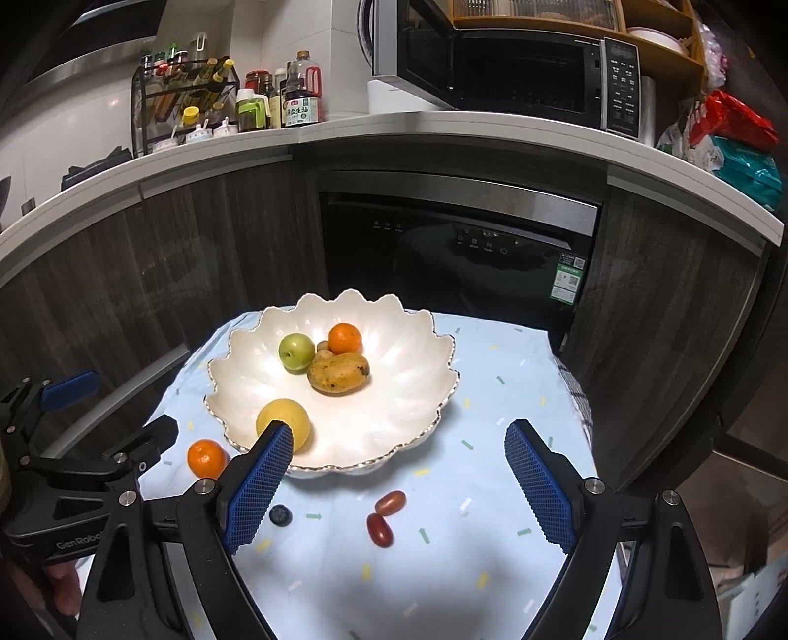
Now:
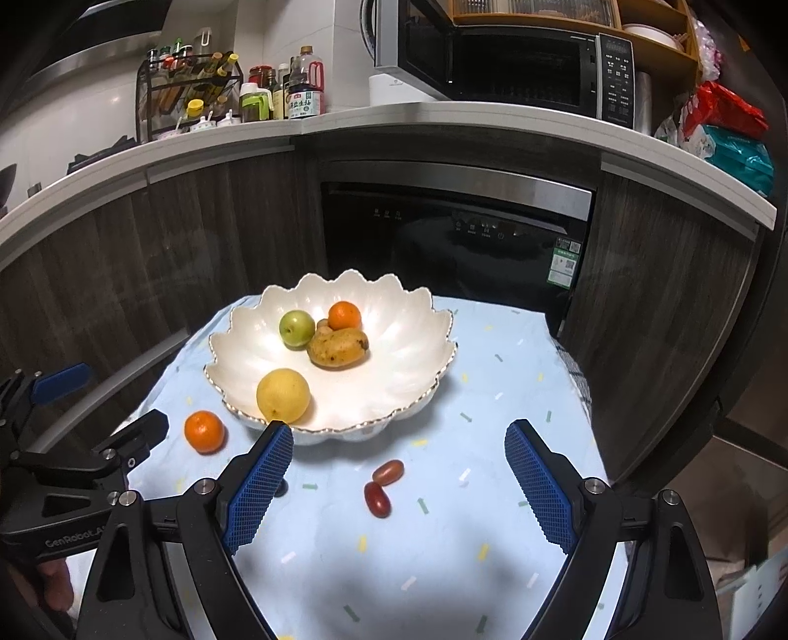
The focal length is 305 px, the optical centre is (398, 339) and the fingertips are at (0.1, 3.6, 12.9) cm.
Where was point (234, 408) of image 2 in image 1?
[236, 443]
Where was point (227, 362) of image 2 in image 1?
[227, 390]
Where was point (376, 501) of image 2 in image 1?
[379, 532]
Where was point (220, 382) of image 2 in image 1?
[221, 413]
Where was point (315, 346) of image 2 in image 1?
[316, 373]
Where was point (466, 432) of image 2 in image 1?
[467, 460]
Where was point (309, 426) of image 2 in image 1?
[310, 459]
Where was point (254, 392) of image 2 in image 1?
[255, 421]
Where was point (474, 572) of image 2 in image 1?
[474, 598]
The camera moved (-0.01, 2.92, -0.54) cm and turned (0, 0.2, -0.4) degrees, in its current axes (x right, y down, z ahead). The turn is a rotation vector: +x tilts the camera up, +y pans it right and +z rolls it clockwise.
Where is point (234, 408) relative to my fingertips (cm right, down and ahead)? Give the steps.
Match in image 1: (236, 443)
Lens distortion: too large to triangulate
Depth by eye ~ 22.7 cm
Right of the camera ~ -13.9 cm
Down from the camera ~ 5.9 cm
Offset = (right, down, depth) - fingertips = (-13.9, 5.9, 22.7) - (0.1, 3.6, 12.9) = (-14.0, 2.3, 9.8) cm
Between the fingers? no
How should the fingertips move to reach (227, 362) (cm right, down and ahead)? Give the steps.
Match in image 1: (227, 390)
Lens distortion: too large to triangulate
Depth by eye ~ 31.2 cm
Right of the camera ~ -19.7 cm
Down from the camera ~ 2.7 cm
Offset = (right, down, depth) - fingertips = (-19.7, 2.7, 31.2) - (0.1, 3.6, 12.9) = (-19.8, -0.9, 18.3) cm
Between the fingers? no
